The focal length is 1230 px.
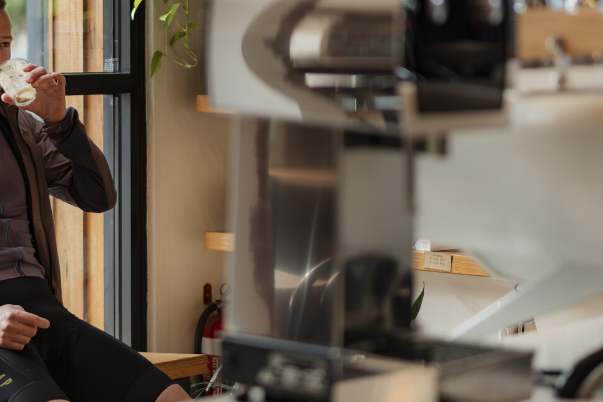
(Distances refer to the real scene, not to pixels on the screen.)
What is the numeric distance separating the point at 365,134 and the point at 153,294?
2523 millimetres

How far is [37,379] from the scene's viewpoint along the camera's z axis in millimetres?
2563

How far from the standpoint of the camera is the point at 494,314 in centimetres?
134

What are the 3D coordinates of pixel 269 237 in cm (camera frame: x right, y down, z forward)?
(-3, 4, 133)

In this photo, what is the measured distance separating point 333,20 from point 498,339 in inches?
14.9

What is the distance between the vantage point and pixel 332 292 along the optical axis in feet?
4.20

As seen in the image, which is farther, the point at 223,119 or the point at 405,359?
the point at 223,119

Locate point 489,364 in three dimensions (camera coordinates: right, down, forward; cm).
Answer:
(18, 16, 124)

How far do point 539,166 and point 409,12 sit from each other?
196 millimetres

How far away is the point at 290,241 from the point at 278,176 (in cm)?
7

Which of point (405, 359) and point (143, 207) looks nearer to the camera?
point (405, 359)

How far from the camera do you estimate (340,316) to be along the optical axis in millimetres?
1276

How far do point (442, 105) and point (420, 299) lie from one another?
2257mm

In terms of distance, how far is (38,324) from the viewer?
265cm

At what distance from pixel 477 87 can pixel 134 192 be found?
2.56 meters

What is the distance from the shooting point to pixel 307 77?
1234 millimetres

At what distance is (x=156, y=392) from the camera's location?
277cm

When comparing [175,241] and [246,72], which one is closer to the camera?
[246,72]

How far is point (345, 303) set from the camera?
1.27 meters

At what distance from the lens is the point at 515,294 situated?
131 cm

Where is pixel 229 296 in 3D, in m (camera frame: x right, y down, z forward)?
(-0.08, 0.11, 1.37)
